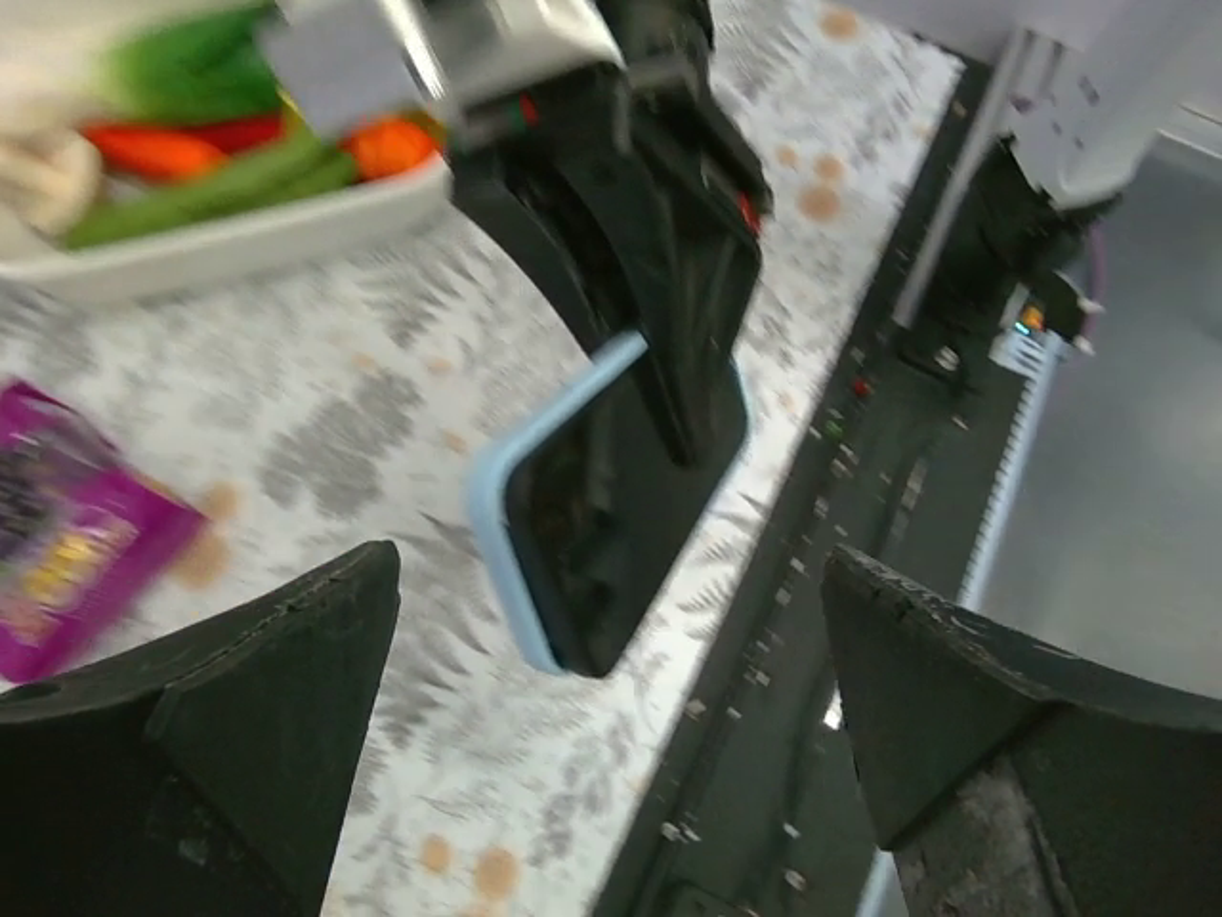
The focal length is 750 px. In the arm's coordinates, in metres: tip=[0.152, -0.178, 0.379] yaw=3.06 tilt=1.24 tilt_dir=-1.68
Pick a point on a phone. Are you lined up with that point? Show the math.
Phone: pixel (587, 511)
Going straight down, the gripper lands at: (590, 613)
Gap right in the picture ≈ -0.001 m
Gap up in the picture ≈ 0.028 m
Picture right, in the arm's axes = (cos(yaw), sin(yaw)) = (cos(3.06), sin(3.06)) = (-0.997, 0.082)
Picture up, in the arm's axes = (-sin(yaw), cos(yaw)) = (-0.082, -0.997)
Move = gap right × picture right + gap up × picture up = -0.001 × (-0.997, 0.082) + 0.028 × (-0.082, -0.997) = (-0.001, -0.028) m
New position = tip + move = (0.152, -0.178) + (-0.001, -0.028) = (0.151, -0.206) m
Distance to move = √((-0.001)² + (-0.028)²) = 0.028 m
Lined up (within 0.02 m)? 0.028 ≥ 0.02, so no
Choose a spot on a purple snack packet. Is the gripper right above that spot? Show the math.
Purple snack packet: pixel (90, 533)
Going straight down, the gripper lands at: (590, 613)
Gap right in the picture ≈ -0.282 m
Gap up in the picture ≈ 0.079 m
Picture right, in the arm's axes = (cos(yaw), sin(yaw)) = (cos(3.06), sin(3.06)) = (-0.997, 0.082)
Picture up, in the arm's axes = (-sin(yaw), cos(yaw)) = (-0.082, -0.997)
Move = gap right × picture right + gap up × picture up = -0.282 × (-0.997, 0.082) + 0.079 × (-0.082, -0.997) = (0.275, -0.102) m
New position = tip + move = (0.152, -0.178) + (0.275, -0.102) = (0.427, -0.280) m
Distance to move = √(0.275² + (-0.102)²) = 0.293 m
Lined up (within 0.02 m)? 0.293 ≥ 0.02, so no
